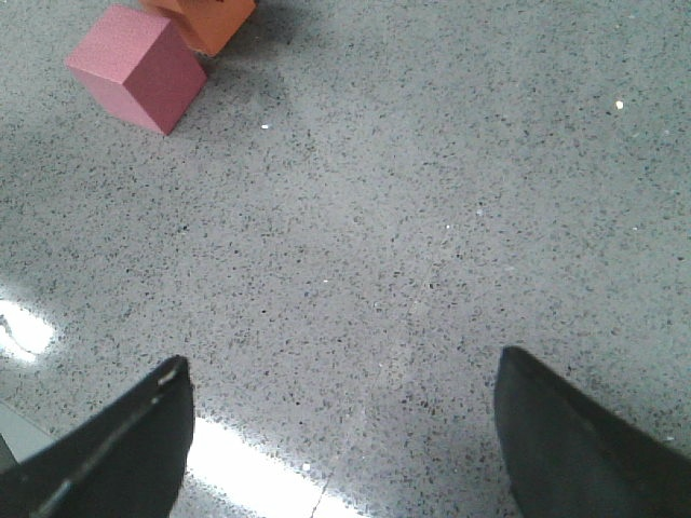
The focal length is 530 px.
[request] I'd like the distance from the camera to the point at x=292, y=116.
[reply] Roughly 0.387m.
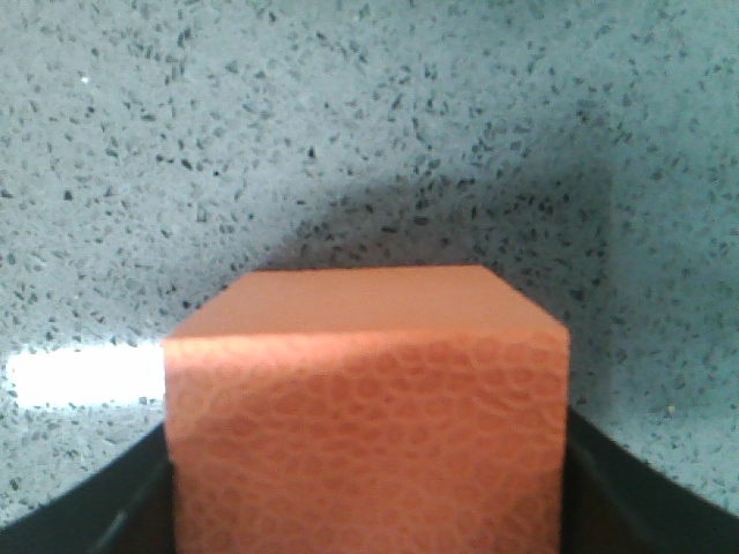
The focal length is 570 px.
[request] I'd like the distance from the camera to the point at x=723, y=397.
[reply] Roughly 0.152m.
